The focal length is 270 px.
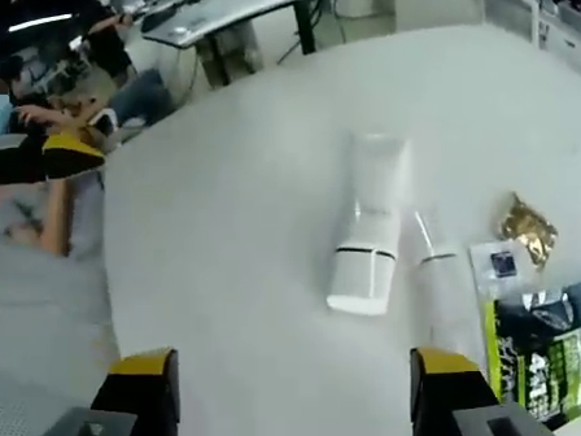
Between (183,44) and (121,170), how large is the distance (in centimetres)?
20.2

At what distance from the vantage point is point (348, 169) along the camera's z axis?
26.0 cm

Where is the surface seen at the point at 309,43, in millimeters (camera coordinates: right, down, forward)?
(45, -440, 591)

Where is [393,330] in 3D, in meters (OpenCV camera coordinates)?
(0.070, 0.075, 0.166)

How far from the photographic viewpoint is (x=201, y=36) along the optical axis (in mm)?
312

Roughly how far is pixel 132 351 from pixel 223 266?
11.3cm

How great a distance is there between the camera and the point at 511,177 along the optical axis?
8.60 inches

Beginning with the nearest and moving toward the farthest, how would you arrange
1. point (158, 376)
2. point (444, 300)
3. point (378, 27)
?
point (158, 376) → point (444, 300) → point (378, 27)

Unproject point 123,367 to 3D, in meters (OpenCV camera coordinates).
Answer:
(-0.061, 0.054, 0.076)

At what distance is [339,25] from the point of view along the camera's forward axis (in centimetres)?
264.3

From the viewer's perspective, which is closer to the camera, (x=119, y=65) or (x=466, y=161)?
(x=466, y=161)

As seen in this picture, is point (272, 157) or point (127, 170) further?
point (127, 170)

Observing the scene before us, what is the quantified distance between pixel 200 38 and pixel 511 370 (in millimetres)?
495

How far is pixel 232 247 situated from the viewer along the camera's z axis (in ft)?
0.756

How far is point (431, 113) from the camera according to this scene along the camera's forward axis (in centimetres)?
29.6

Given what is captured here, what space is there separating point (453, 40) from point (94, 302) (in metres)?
0.806

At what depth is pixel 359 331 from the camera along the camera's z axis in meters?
0.171

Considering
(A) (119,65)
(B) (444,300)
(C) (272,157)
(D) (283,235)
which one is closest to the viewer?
(B) (444,300)

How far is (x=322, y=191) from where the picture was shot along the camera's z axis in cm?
24.9

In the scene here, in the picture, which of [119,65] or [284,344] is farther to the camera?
[119,65]

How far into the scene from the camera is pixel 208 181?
0.943ft

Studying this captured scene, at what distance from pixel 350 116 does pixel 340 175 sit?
0.104 m

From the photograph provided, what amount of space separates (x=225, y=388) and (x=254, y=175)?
0.200m
